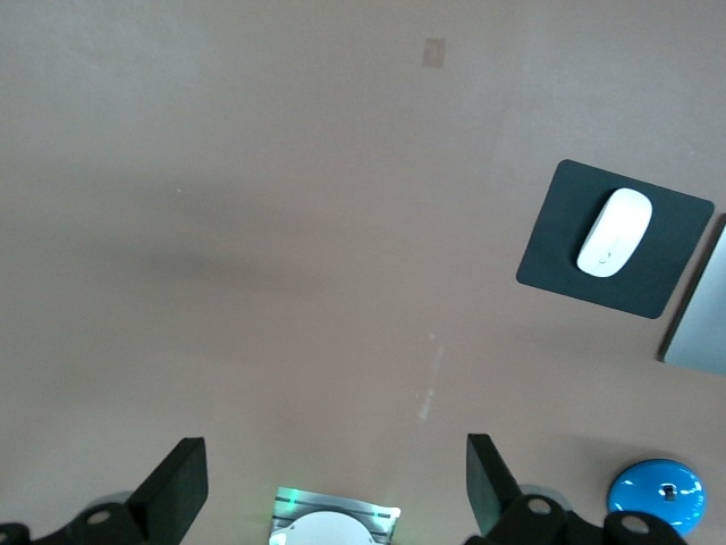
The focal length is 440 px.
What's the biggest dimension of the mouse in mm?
It's about 110 millimetres long.
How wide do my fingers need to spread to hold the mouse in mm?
Probably around 60 millimetres.
